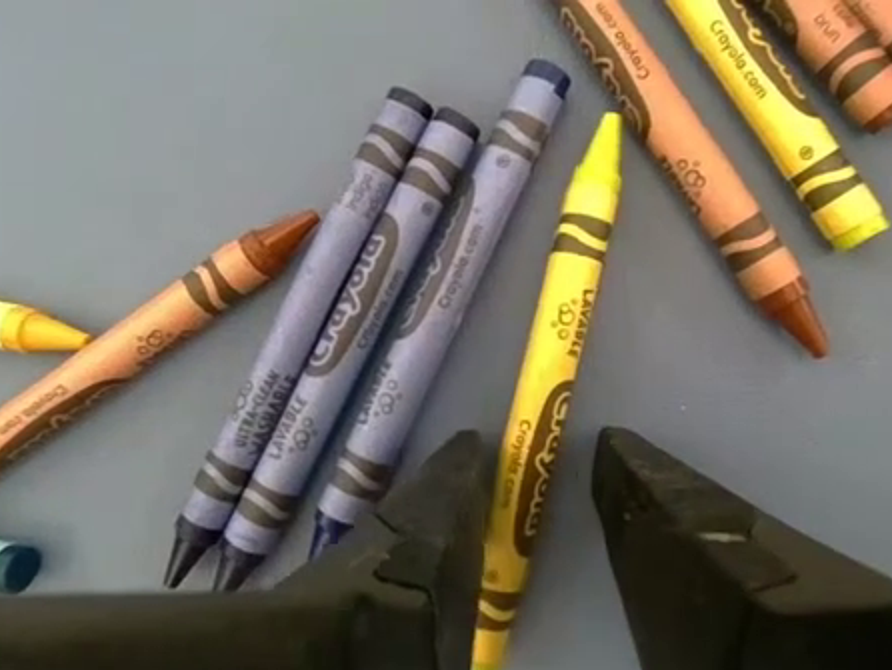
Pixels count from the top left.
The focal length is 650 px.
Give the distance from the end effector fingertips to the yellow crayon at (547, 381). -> 17 mm
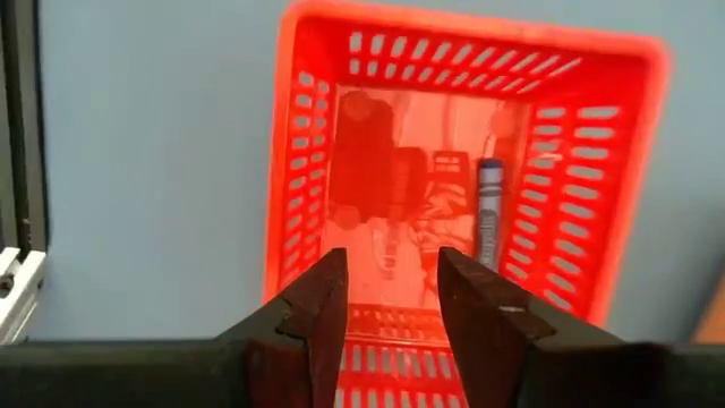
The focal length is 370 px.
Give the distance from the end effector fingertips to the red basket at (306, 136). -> 56 mm
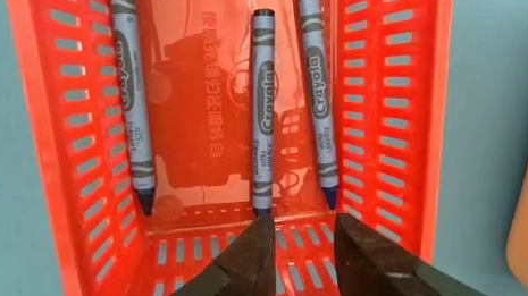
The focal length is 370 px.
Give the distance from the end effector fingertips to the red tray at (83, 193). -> 67 mm
